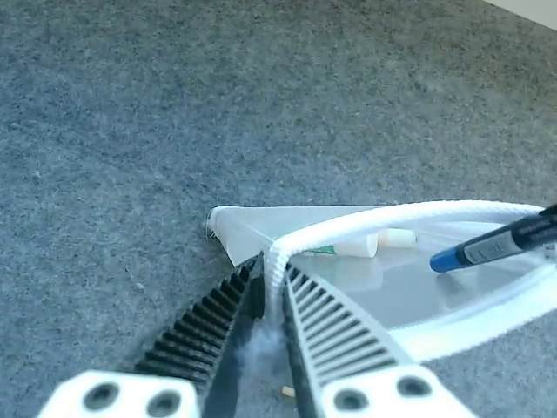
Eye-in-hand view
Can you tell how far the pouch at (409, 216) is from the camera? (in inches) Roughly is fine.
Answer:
5 in.
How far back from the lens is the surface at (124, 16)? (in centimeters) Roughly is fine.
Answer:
36 cm.
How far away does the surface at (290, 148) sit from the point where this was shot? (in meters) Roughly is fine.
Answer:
0.35 m.
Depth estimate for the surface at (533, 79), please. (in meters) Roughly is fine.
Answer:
0.42 m.
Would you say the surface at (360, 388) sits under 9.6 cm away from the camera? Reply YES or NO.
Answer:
YES.
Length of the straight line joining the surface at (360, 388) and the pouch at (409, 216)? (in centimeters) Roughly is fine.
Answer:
8 cm.
